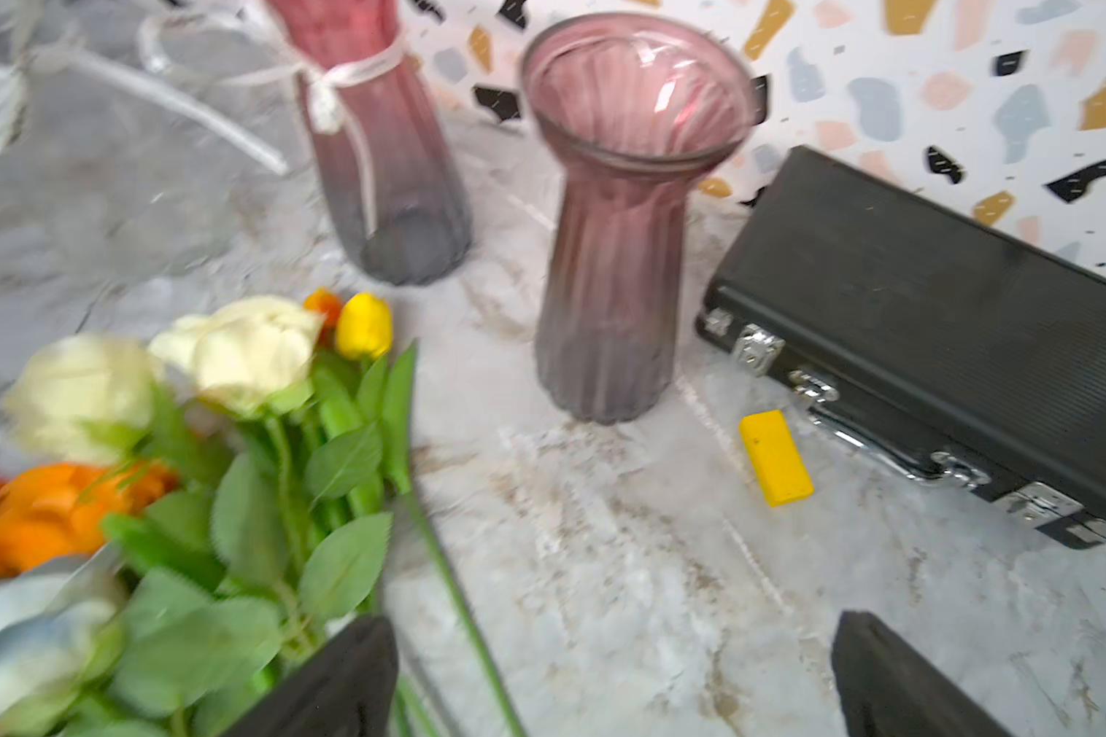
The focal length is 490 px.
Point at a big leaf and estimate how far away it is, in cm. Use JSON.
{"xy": [343, 566], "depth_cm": 25.3}
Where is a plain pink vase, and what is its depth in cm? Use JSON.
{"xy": [640, 95], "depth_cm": 22.0}
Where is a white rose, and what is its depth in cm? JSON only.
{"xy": [241, 351], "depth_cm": 26.9}
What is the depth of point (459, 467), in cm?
32.8
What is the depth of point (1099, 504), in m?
0.293
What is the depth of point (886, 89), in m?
0.401
